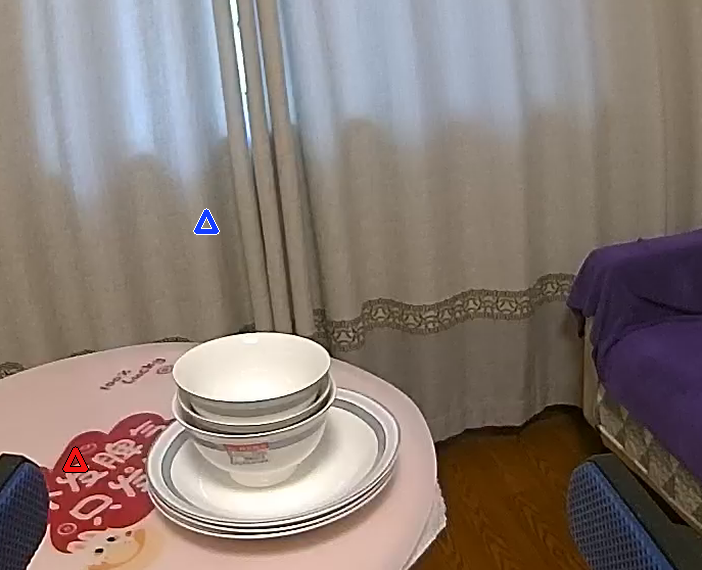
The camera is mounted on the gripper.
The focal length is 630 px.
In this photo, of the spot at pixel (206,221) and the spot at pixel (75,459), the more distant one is the spot at pixel (206,221).
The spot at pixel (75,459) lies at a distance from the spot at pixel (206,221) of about 0.82 meters.
